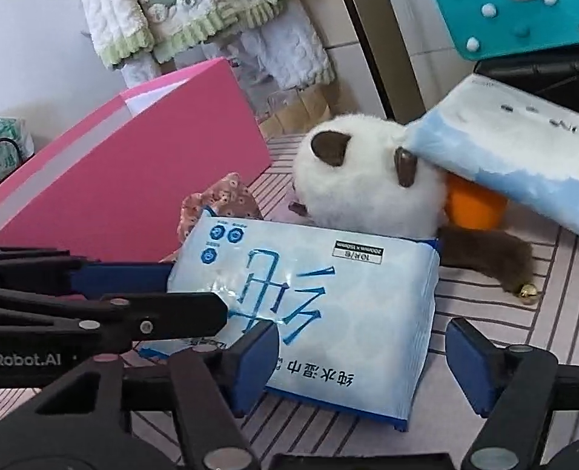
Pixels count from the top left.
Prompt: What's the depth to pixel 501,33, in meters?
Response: 0.719

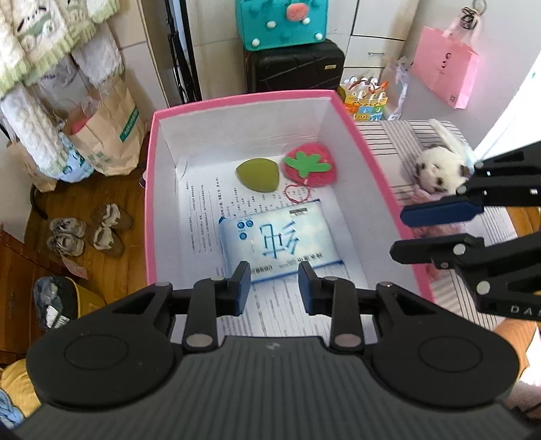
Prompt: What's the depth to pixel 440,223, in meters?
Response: 0.139

